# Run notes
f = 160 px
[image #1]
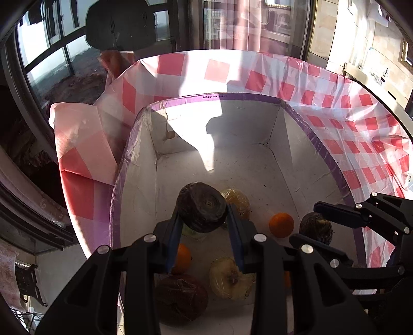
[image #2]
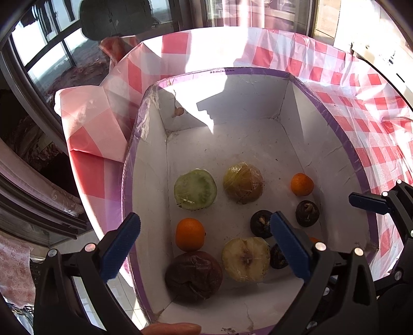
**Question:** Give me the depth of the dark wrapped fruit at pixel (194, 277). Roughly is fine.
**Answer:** Roughly 14 centimeters.

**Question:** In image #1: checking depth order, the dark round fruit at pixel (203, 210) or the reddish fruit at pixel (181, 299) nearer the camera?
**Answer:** The dark round fruit.

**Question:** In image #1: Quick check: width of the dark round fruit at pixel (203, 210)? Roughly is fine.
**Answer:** Roughly 4 centimeters.

